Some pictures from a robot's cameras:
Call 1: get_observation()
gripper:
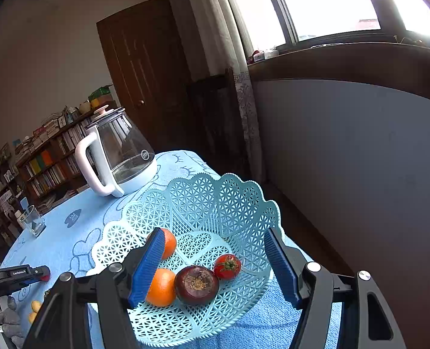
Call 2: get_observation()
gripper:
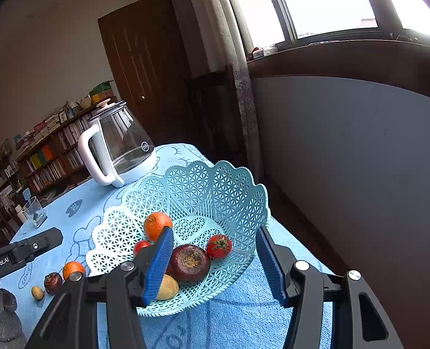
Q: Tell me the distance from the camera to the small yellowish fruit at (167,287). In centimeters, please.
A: 13.5 centimeters
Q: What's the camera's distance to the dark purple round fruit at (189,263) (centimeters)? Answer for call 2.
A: 15.9 centimeters
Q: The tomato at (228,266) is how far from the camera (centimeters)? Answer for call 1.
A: 15.3 centimeters
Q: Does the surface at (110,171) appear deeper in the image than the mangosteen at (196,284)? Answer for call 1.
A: yes
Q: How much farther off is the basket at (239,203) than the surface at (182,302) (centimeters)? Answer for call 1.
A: 8.3 centimeters
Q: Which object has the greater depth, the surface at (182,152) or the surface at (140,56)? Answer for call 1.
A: the surface at (140,56)
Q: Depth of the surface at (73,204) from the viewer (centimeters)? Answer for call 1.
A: 43.0 centimeters
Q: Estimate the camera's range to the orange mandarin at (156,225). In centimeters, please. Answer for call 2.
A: 20.9 centimeters
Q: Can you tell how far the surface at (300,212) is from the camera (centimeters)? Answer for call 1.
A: 98.9 centimeters
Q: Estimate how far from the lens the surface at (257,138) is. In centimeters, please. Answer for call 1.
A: 111.0 centimeters
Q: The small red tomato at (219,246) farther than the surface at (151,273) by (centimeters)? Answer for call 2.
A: 9.8 centimeters
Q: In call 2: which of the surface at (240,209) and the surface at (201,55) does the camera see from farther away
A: the surface at (201,55)
